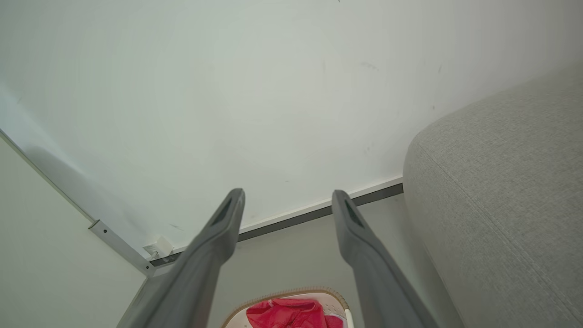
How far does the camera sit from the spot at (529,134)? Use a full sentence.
The estimated depth of the spot at (529,134) from the camera is 9.9 in.
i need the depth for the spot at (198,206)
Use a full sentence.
The distance between the lens and the spot at (198,206) is 34.2 in.
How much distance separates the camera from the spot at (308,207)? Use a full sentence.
Measured from the camera, the spot at (308,207) is 32.1 in away.
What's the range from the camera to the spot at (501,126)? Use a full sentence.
From the viewpoint of this photo, the spot at (501,126) is 11.3 in away.
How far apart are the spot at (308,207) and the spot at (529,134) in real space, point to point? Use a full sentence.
The direct distance between the spot at (308,207) and the spot at (529,134) works out to 24.7 in.
